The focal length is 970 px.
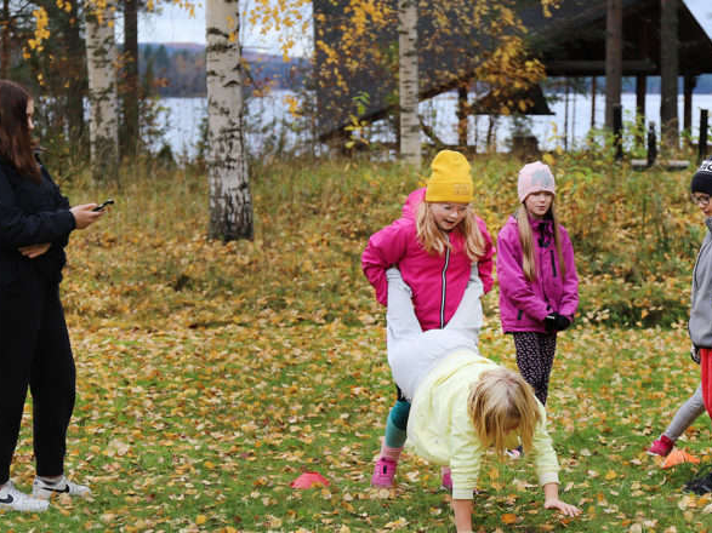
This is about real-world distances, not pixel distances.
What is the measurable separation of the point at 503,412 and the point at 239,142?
9341 millimetres

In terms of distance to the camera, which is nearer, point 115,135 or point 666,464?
point 666,464

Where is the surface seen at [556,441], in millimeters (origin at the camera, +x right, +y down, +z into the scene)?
(1381, 1210, 6635)

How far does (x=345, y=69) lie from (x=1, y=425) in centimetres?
1708

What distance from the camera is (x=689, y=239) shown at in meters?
12.5

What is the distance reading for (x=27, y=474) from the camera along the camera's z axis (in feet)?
19.1

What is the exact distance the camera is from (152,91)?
69.1 feet

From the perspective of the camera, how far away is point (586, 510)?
5.00m

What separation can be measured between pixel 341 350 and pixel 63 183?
321 inches

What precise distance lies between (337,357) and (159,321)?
2.43 metres

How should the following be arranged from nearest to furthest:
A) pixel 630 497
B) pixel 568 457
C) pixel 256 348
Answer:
pixel 630 497, pixel 568 457, pixel 256 348

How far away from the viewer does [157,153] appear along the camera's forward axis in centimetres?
1822

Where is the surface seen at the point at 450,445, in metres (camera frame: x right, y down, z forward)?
(0.41, 0.77, 4.15)

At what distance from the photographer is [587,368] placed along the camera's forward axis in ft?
29.0

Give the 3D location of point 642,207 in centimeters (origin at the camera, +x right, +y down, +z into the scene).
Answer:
(411, -84, 1374)

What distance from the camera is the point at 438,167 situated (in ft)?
15.7

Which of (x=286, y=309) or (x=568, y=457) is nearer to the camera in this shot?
(x=568, y=457)

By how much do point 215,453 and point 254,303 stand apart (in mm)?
4648

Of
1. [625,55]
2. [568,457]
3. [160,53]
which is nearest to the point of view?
[568,457]

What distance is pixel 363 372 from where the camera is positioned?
869cm

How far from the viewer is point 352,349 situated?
9427mm

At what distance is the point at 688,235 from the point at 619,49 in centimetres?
749
